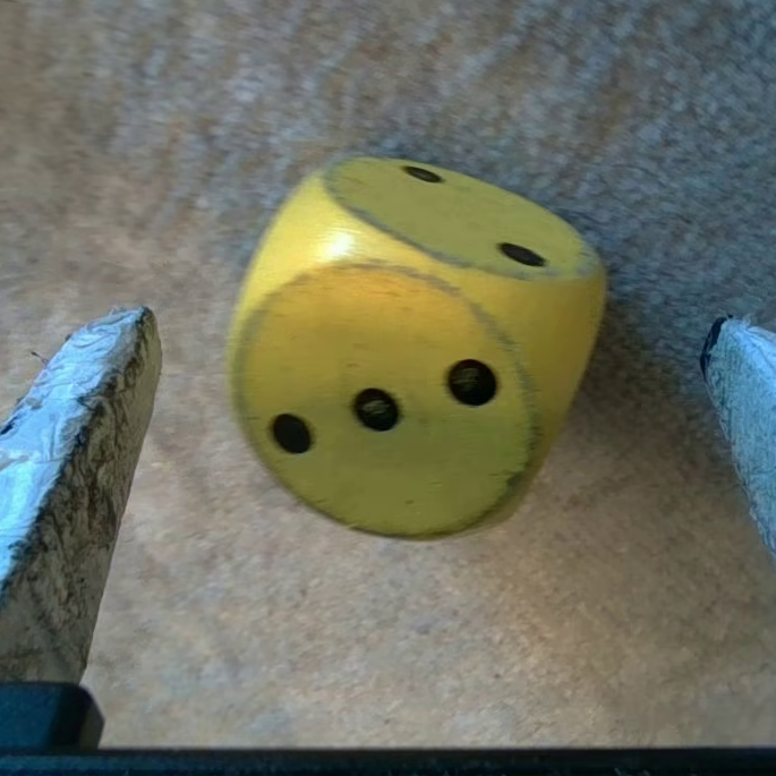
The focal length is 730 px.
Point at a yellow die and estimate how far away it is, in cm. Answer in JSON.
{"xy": [417, 317], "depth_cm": 9.7}
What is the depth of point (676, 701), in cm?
17.5
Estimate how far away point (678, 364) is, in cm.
14.1
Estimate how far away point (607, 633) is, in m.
0.173
